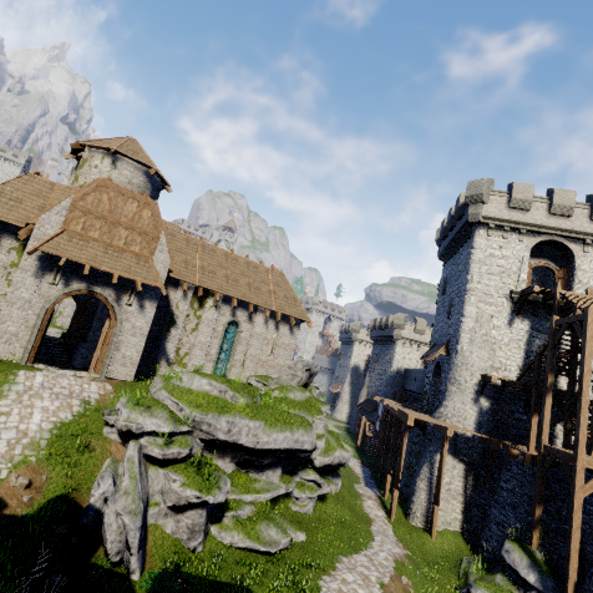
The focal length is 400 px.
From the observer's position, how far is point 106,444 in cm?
1407

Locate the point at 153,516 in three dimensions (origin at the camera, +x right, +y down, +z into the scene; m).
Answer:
(-4.76, 7.20, 13.65)

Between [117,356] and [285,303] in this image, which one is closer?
[117,356]

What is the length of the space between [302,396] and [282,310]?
6.51 m

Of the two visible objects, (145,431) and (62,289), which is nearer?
(145,431)

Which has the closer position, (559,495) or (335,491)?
(559,495)

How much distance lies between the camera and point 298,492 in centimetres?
1986

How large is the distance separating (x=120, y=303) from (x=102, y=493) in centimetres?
977

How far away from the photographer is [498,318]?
27798 millimetres

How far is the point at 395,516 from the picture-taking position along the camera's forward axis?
84.3 ft

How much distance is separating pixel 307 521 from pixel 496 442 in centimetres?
1152

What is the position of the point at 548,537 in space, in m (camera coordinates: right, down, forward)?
(10.80, 10.28, 19.02)

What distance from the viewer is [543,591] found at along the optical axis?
57.4ft

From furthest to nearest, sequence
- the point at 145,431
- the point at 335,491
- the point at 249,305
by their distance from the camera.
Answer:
the point at 249,305, the point at 335,491, the point at 145,431

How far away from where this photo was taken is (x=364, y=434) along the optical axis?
5883 centimetres

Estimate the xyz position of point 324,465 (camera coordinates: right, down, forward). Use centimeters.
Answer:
(137, 870, 2190)

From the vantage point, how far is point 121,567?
12.0 m

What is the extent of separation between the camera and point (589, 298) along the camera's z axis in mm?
24396

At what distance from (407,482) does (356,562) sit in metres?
14.7

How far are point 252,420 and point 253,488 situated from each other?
3.02 m

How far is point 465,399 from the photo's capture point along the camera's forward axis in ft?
87.5

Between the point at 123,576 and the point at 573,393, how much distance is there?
2199 cm

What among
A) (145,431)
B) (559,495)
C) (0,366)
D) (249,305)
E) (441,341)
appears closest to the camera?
(145,431)
